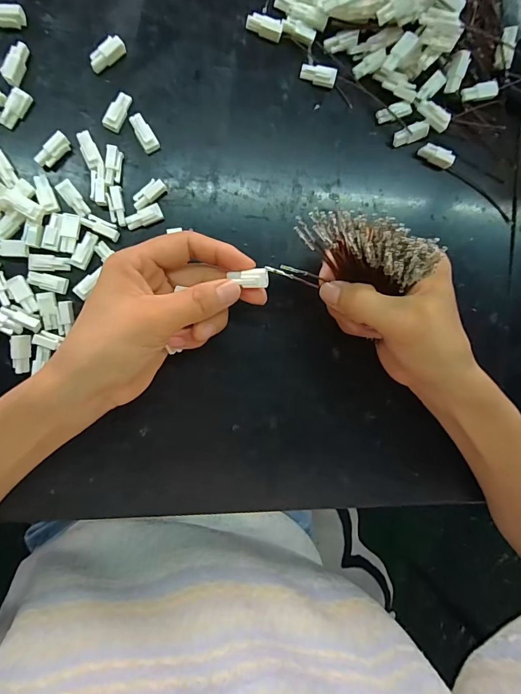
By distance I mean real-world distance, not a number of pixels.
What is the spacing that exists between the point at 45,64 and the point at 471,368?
33.6 centimetres

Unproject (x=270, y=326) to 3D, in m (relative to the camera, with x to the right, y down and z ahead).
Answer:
(0.007, -0.017, 0.282)

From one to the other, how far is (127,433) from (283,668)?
0.165 metres

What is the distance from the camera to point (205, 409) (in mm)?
283

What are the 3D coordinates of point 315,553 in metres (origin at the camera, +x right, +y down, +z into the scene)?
(0.058, 0.222, 0.439)

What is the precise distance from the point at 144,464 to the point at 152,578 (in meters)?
0.080

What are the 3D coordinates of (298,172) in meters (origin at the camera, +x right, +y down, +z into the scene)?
(0.027, -0.129, 0.273)

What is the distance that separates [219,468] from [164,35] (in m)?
0.309

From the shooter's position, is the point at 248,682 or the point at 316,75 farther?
the point at 316,75

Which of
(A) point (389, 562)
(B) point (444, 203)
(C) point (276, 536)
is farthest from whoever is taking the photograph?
(A) point (389, 562)

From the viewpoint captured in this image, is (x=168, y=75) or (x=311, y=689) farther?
(x=168, y=75)

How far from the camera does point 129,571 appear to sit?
29.1 centimetres

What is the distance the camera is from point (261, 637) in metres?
0.243

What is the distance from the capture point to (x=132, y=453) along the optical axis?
277 millimetres

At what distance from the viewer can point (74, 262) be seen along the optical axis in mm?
245

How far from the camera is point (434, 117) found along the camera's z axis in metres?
0.269

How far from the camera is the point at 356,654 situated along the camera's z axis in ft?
0.831

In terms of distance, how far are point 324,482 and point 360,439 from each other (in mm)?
43

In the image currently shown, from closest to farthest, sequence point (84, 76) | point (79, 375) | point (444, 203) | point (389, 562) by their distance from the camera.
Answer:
point (79, 375)
point (84, 76)
point (444, 203)
point (389, 562)

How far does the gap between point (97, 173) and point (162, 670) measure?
297 mm

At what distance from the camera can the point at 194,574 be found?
0.283 meters

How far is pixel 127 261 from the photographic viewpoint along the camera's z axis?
21.1cm

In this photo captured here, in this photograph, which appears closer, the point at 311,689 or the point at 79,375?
the point at 79,375
